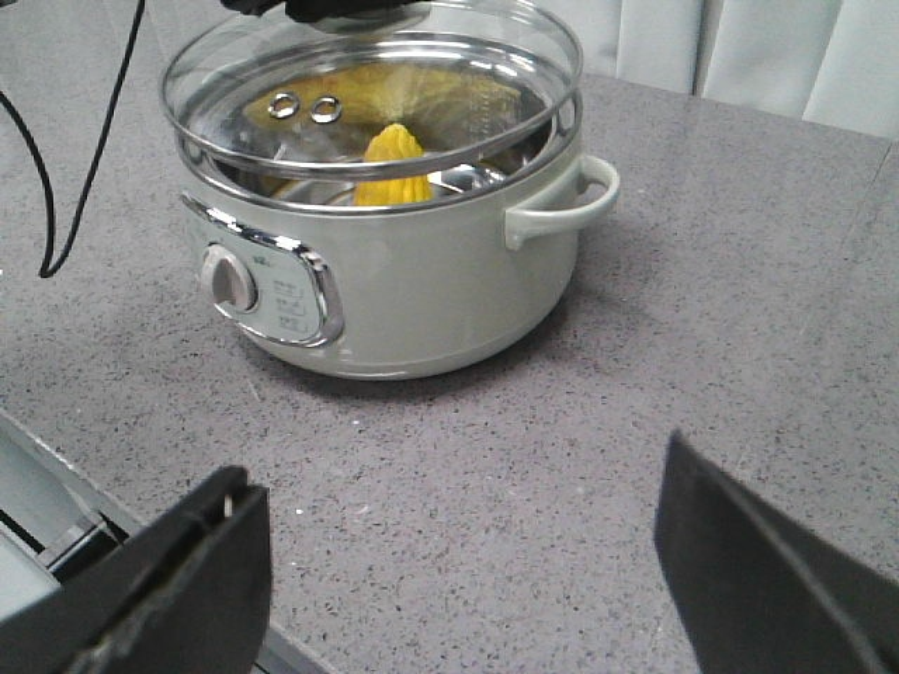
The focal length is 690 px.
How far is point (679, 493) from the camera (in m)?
0.105
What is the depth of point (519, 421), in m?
0.400
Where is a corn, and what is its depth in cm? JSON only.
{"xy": [395, 143], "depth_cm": 45.7}
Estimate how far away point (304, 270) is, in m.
0.343
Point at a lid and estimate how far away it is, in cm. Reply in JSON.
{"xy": [276, 94], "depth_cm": 45.8}
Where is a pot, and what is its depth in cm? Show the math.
Location: (344, 287)
Opposite edges: (193, 213), (606, 162)
Size in the image = √((606 − 193)² + (213 − 162)²) = 416 px
Actual size ≈ 22.2 cm
Distance = focal length × actual size ÷ size in the image = 690 × 22.2 ÷ 416 = 36.8 cm
